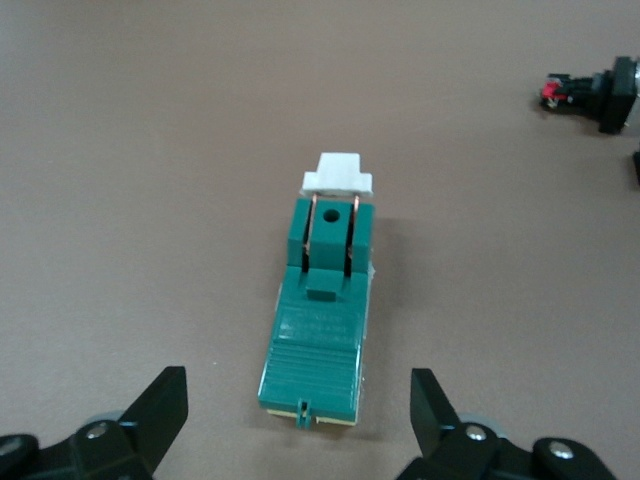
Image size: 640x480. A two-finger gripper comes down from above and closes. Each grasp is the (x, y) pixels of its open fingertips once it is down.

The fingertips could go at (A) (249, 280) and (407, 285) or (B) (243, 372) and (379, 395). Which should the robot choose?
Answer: A

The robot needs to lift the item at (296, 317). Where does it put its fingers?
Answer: [[267, 281], [392, 296]]

